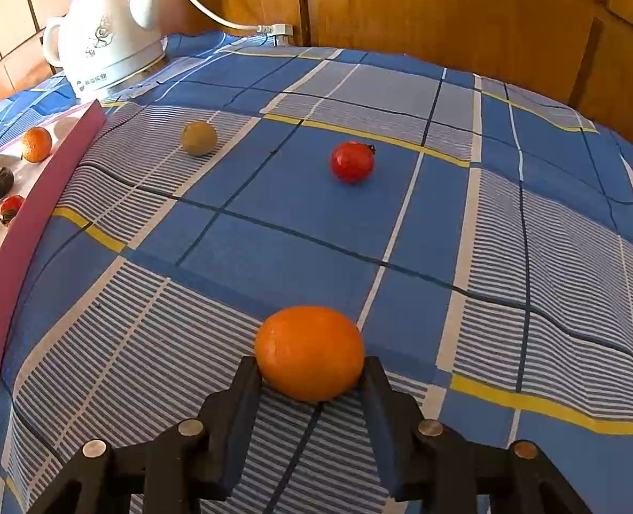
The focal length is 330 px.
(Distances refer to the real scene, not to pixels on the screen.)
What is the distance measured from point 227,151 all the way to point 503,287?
0.198 metres

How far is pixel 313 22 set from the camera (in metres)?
0.382

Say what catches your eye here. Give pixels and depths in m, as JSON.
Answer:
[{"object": "blue checked cloth", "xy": [557, 236], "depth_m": 0.168}, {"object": "large orange", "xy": [310, 352], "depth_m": 0.105}, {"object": "yellow-brown fruit", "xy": [199, 137], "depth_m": 0.206}]

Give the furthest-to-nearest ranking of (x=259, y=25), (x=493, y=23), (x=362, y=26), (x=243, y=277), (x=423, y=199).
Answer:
(x=259, y=25)
(x=362, y=26)
(x=493, y=23)
(x=423, y=199)
(x=243, y=277)

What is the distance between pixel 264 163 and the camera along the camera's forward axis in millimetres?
211

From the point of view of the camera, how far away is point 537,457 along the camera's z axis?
0.057 meters

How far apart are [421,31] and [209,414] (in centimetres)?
45.7

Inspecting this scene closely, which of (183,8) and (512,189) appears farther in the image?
(183,8)

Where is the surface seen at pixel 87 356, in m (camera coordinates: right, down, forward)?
(-0.109, 0.046, 0.123)

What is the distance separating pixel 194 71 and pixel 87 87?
0.164m

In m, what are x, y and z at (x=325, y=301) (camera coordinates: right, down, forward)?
(0.004, 0.020, 0.146)

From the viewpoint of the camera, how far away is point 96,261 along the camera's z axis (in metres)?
0.159

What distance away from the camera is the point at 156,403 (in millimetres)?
114

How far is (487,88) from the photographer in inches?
11.64

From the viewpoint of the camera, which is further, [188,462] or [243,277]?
[243,277]

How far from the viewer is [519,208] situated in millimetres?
183

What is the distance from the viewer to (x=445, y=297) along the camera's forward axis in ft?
0.476
